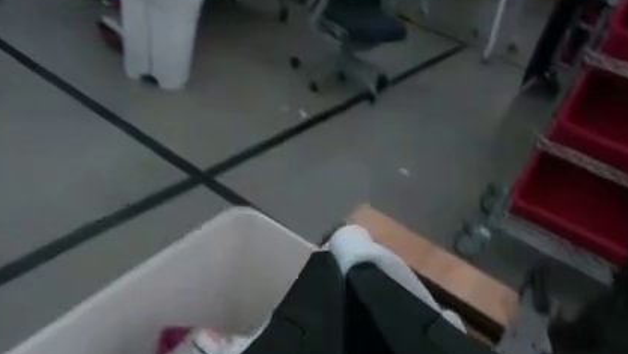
Q: Depth estimate for the spot at (438, 119), please. Use metres.
A: 2.85
Q: Find the real distance, not the image one, between the spot at (315, 98) and the spot at (213, 350). Use metres.
A: 2.56
Q: How far from the camera would you say the spot at (213, 350) is in metres?
A: 0.34
